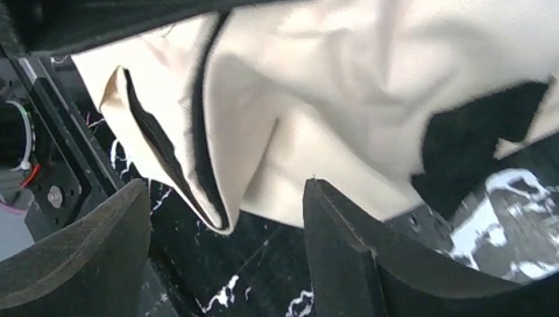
**From the viewpoint of this shot, is pixel x=532, y=290 under 8 centimetres away? (Y/N)**
Y

**From the viewpoint of this shot, is pixel x=131, y=219 under 7 centimetres away? (Y/N)**
N

**From the viewpoint of this shot, is pixel x=30, y=270 under 5 centimetres away? (Y/N)**
N

**From the viewpoint of this shot, is pixel x=487, y=122 under 9.4 centimetres away? (Y/N)**
N

